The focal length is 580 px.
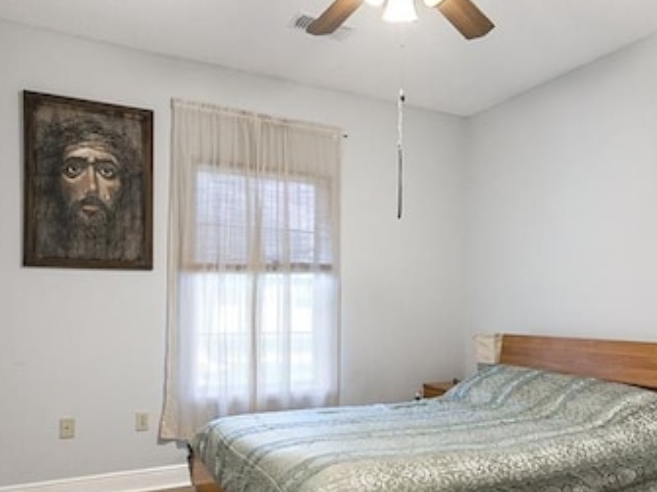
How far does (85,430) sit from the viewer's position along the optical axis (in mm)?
3539

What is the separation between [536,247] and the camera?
4.02 metres

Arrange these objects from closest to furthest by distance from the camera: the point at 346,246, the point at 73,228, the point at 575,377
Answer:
the point at 575,377
the point at 73,228
the point at 346,246

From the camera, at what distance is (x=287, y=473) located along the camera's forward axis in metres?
2.06

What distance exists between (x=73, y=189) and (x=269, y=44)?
1442 millimetres

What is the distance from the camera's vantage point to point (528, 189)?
4137 millimetres

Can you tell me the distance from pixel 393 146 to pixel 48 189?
237cm

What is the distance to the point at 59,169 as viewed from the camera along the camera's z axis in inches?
143

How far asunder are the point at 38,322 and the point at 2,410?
512 millimetres

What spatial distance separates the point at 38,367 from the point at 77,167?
118 cm

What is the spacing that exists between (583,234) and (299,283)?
1951 millimetres

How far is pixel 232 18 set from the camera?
11.0 ft

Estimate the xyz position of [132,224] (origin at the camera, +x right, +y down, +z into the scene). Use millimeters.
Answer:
(-1181, -117, 3747)

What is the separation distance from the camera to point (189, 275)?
3.83 m

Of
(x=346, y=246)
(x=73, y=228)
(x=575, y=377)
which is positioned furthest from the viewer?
(x=346, y=246)

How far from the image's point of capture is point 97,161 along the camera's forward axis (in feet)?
12.1

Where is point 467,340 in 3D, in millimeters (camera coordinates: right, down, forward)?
(1178, 795, 4733)

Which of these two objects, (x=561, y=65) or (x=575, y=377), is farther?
(x=561, y=65)

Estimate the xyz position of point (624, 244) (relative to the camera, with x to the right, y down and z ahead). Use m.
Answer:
(1.78, -0.01, 3.33)

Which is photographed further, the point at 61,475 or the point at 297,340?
the point at 297,340

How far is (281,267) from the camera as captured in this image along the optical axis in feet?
13.3

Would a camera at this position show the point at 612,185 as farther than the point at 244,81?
No

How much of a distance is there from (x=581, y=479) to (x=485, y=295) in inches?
95.0
